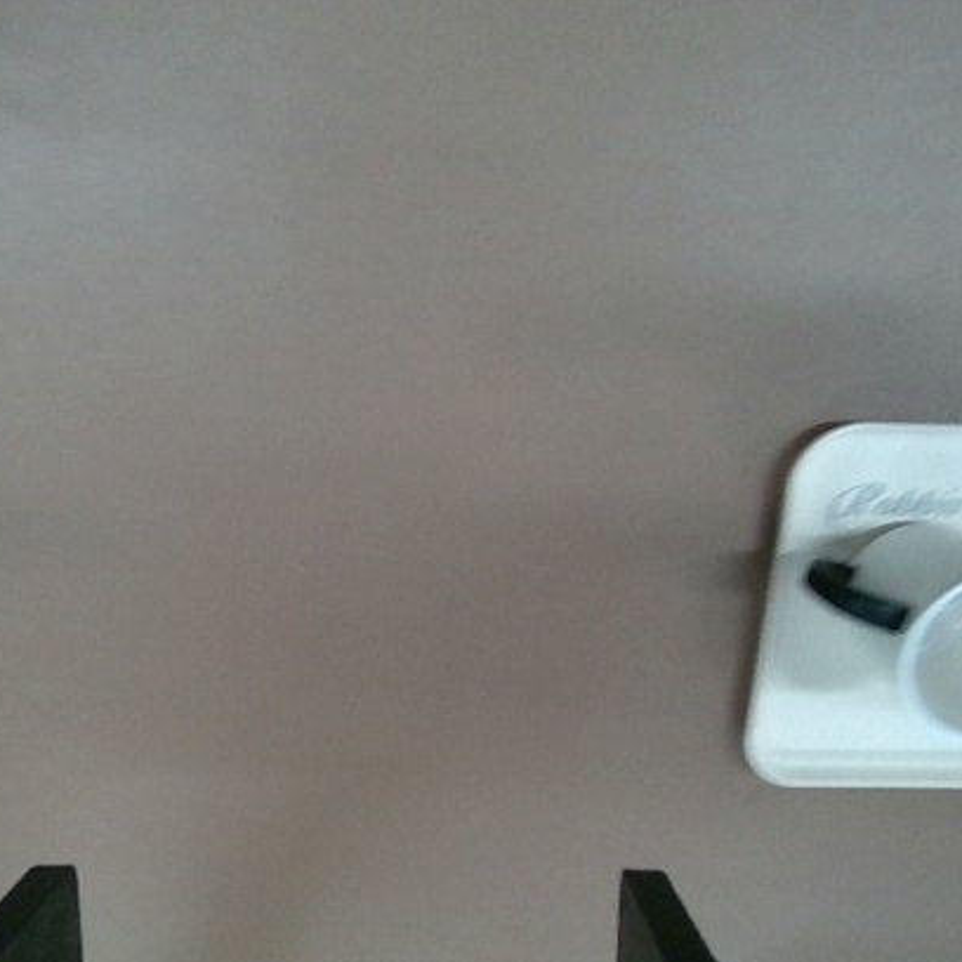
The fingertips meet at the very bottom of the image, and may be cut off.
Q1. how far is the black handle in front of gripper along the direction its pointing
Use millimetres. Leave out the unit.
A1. 305

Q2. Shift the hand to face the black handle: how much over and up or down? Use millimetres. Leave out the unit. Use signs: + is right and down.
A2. (227, -32)

